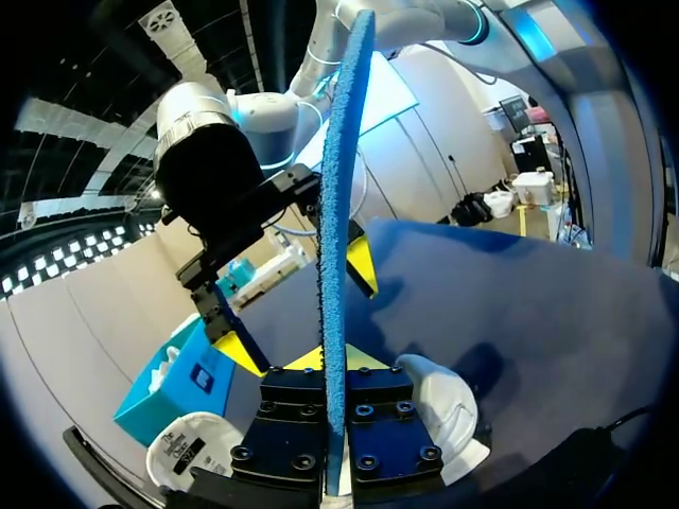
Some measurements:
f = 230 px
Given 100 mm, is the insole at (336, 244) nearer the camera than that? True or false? true
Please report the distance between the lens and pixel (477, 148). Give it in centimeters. 196.8 cm
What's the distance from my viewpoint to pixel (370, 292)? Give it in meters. 0.137 m
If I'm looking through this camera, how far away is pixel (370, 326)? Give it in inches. 14.2 in
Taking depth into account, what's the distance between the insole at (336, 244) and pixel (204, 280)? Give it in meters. 0.133 m
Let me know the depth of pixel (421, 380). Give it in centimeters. 10.1 cm
